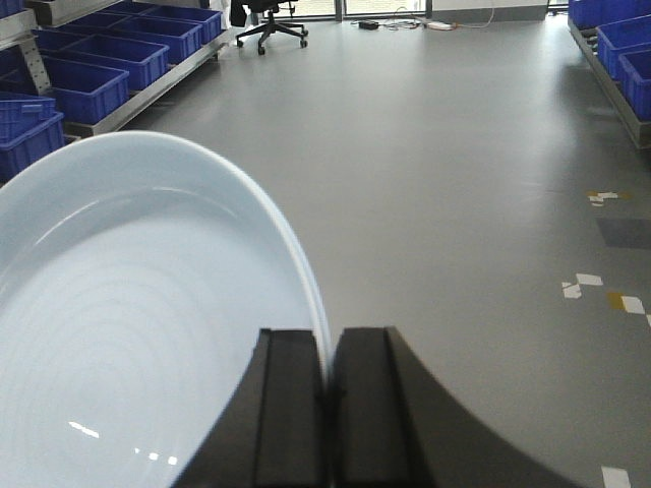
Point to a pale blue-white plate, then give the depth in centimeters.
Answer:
[133, 337], 17.0 centimeters

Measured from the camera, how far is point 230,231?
16.9cm

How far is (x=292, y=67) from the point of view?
3.683 metres

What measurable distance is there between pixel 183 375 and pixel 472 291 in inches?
58.17

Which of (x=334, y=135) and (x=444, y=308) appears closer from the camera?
(x=444, y=308)

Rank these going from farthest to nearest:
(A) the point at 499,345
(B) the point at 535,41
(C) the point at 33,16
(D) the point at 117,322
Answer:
(B) the point at 535,41
(C) the point at 33,16
(A) the point at 499,345
(D) the point at 117,322

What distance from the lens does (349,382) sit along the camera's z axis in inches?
3.75

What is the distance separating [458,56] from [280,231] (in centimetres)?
365.1

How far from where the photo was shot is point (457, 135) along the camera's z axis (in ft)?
8.046

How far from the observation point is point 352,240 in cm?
182.5

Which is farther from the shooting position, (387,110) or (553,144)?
(387,110)

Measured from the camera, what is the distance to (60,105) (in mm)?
2357

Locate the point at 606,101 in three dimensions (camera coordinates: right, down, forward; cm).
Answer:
(143.1, -64.3, 259.9)

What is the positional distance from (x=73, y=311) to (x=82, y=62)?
9.826 ft

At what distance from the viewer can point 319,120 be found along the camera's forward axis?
2803 millimetres

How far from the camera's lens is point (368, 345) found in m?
0.104

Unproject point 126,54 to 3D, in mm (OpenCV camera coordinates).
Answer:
(-1168, -1017, 2995)

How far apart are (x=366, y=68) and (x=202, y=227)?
3.493 meters
